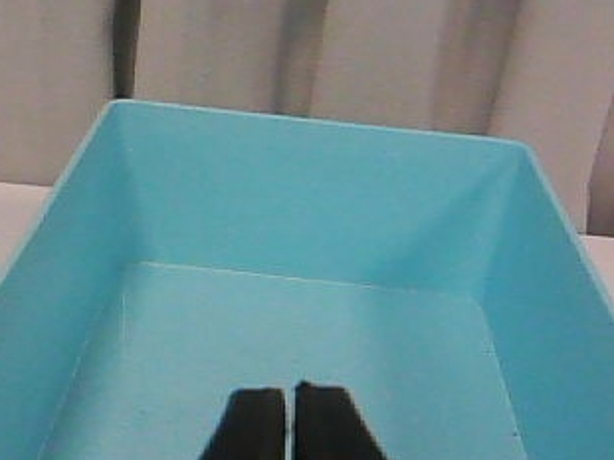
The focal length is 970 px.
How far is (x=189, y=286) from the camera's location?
0.57 m

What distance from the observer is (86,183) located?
1.595 ft

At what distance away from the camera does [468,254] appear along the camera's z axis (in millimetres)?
581

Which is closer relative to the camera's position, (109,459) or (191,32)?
(109,459)

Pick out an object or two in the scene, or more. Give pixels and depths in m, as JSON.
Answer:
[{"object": "blue box", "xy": [292, 336], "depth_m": 0.537}]

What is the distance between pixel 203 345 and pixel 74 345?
0.230ft

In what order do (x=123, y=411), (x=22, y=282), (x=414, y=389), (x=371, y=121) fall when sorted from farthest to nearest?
(x=371, y=121), (x=414, y=389), (x=123, y=411), (x=22, y=282)

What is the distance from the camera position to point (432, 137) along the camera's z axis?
0.55 m

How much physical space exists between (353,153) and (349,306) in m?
0.09

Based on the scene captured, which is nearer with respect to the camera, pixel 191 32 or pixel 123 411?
pixel 123 411

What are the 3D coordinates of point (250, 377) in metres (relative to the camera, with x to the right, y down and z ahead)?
(-0.029, 0.076, 0.499)

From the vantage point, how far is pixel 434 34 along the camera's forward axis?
0.62 meters

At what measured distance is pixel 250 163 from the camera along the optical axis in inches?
21.78

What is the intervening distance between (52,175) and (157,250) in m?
0.14

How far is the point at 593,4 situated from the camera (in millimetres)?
612

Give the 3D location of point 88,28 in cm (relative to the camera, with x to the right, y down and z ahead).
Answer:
(-13.9, -12.8, 61.7)

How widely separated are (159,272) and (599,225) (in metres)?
0.33

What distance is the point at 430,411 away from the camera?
493mm
